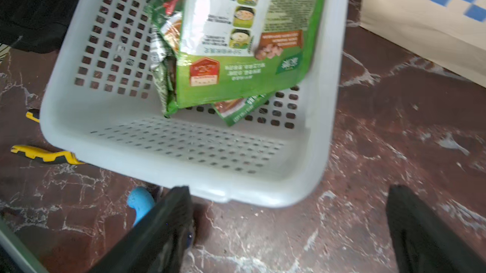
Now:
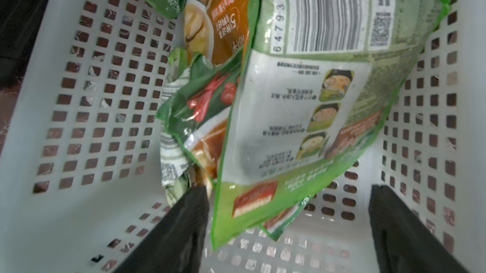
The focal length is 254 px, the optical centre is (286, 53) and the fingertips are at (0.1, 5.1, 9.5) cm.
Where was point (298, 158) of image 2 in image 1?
[231, 46]
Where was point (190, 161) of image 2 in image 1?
[167, 50]
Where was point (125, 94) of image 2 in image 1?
[134, 46]
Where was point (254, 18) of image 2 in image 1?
out of view
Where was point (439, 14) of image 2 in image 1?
out of view
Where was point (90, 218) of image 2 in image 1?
[108, 112]
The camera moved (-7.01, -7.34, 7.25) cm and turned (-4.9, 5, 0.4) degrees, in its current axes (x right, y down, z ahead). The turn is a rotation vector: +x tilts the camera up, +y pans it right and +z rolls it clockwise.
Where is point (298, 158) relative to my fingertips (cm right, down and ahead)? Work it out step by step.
Match in image 1: (231, 46)
Lens distortion: small
With the camera's turn undone = (231, 46) rotated by (4.9, -5, -0.4) degrees = (207, 24)
Disparity in y = 24 − 158 = -134 px
Pixels from centre = 24 − 53 = -29 px
Depth = (focal length × move down − pixels from centre × move ahead) ÷ disparity = (254 × (-7.34) − (-29) × 7.25) ÷ (-134) = (-1864.36 − (-210.25)) ÷ (-134) = -1654.11 ÷ (-134) = 12.3 cm
Right of the camera ≈ 0.6 cm
Down from the camera ≈ 4.7 cm
Offset = (right, down, depth) − fingertips = (0.6, 4.7, 12.3) − (0.1, 5.1, 9.5) = (0.5, -0.4, 2.8) cm
If I closed now, would that point be between the fingertips? no
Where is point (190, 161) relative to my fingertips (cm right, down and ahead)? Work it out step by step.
Match in image 1: (167, 50)
Lens distortion: small
With the camera's turn undone = (167, 50) rotated by (4.9, -5, -0.4) degrees = (138, 28)
Disparity in y = 28 − 161 = -133 px
Pixels from centre = 28 − 53 = -25 px
Depth = (focal length × move down − pixels from centre × move ahead) ÷ disparity = (254 × (-7.34) − (-25) × 7.25) ÷ (-133) = (-1864.36 − (-181.25)) ÷ (-133) = -1683.11 ÷ (-133) = 12.7 cm
Right of the camera ≈ -4.7 cm
Down from the camera ≈ 5.0 cm
Offset = (right, down, depth) − fingertips = (-4.7, 5.0, 12.7) − (0.1, 5.1, 9.5) = (-4.8, -0.1, 3.2) cm
If I closed now, would that point be between the fingertips? no
